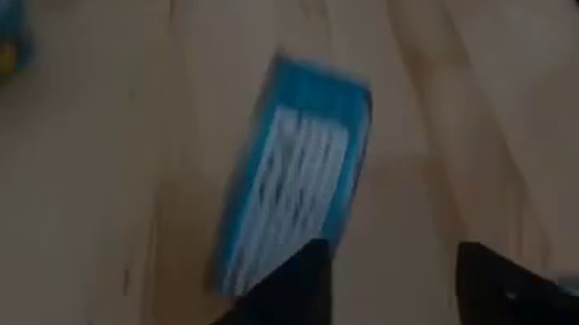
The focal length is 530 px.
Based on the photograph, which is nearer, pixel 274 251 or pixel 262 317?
pixel 262 317

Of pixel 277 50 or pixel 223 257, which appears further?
pixel 277 50

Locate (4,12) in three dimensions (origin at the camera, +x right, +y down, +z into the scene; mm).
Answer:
(-113, -60, 226)

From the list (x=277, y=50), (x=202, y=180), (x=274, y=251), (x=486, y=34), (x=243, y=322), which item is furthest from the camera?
(x=486, y=34)

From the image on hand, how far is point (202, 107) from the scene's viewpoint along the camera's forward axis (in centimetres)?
25.7

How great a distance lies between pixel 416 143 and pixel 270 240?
0.147 m

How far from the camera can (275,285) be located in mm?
82

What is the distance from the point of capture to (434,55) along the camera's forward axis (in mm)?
321

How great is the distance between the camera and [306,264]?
0.091m

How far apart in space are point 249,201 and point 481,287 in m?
0.073

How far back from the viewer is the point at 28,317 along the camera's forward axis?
184mm

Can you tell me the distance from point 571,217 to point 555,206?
0.010 metres

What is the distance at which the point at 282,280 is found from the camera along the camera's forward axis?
83 mm

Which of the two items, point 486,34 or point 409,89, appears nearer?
point 409,89

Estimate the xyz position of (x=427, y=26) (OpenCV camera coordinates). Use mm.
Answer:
(91, -89, 338)

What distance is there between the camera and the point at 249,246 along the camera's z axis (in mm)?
146

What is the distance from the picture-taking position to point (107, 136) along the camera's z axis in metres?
0.236

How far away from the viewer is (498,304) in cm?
7.9

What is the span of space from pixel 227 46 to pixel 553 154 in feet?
0.636

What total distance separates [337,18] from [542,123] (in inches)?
5.55

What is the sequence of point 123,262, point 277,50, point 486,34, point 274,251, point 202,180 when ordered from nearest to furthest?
point 274,251, point 123,262, point 202,180, point 277,50, point 486,34

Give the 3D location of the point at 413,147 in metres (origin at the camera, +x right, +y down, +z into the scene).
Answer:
(0.065, -0.008, 0.268)
